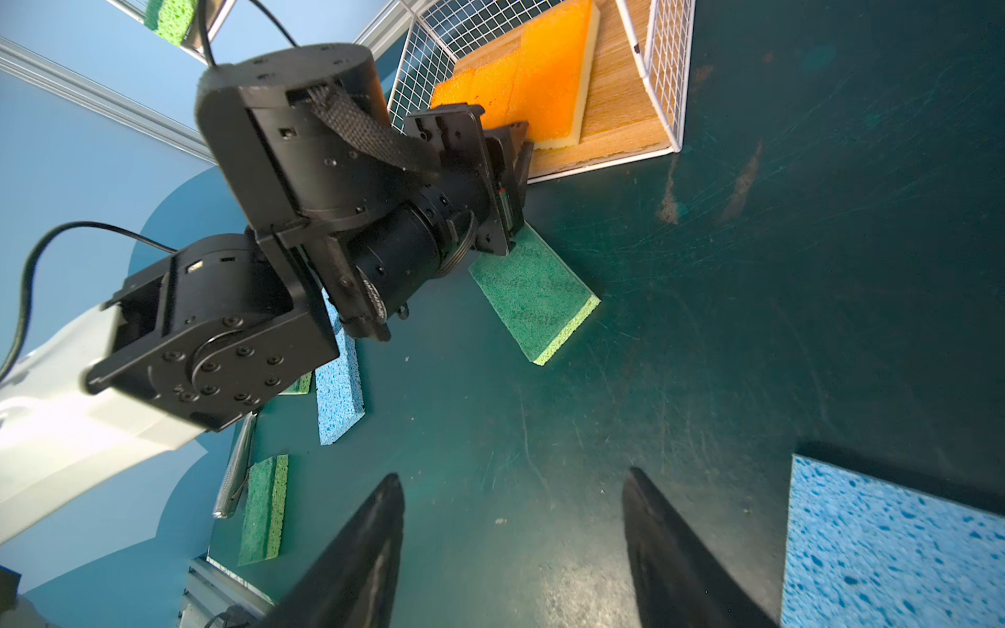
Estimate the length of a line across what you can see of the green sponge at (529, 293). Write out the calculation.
Physical size ≈ 7.0 cm
Edge pixels: (501, 319), (563, 262)
Apparent size = √((563 - 501)² + (319 - 262)²) = 84 px
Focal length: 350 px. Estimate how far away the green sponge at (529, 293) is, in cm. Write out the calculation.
Depth = focal length × physical size / apparent size = 350 × 7.0 / 84 = 29.2 cm
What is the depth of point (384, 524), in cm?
8.2
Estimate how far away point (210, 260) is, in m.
0.16
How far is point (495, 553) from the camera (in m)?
0.28
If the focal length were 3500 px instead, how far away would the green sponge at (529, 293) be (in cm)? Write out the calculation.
Depth = focal length × physical size / apparent size = 3500 × 7.0 / 84 = 291.7 cm
